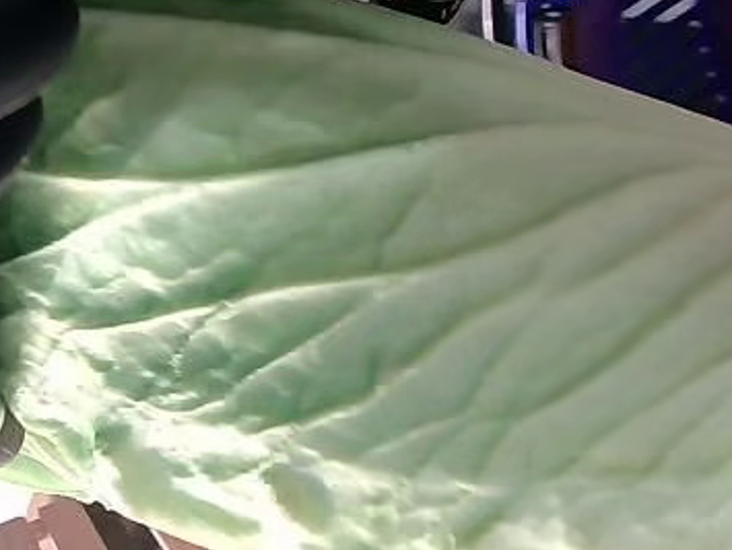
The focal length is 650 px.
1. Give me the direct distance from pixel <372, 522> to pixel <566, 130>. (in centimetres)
About 5.7 cm.
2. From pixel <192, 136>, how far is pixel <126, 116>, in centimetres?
About 0.9 cm.
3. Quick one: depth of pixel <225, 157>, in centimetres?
The depth is 8.0 cm.
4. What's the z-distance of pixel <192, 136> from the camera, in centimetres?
Its depth is about 8.0 cm.
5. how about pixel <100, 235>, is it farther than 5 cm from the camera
yes
